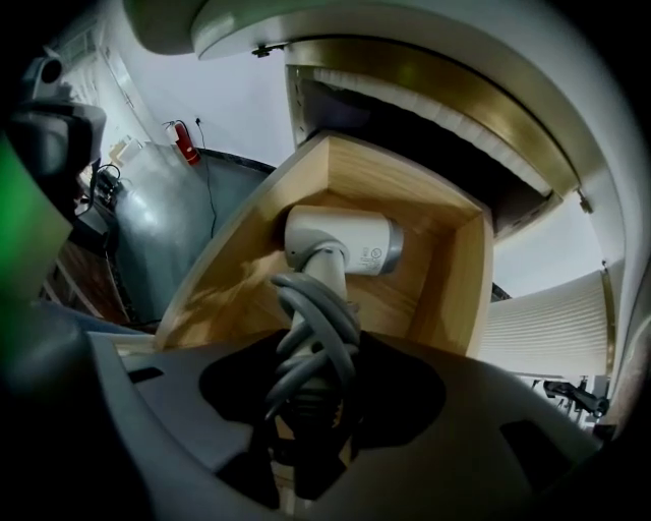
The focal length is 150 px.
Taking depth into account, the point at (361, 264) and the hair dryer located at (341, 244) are 1.1 in apart.
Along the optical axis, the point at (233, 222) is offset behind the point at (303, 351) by 1.8 in.
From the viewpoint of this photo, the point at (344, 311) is 3.4 in away.
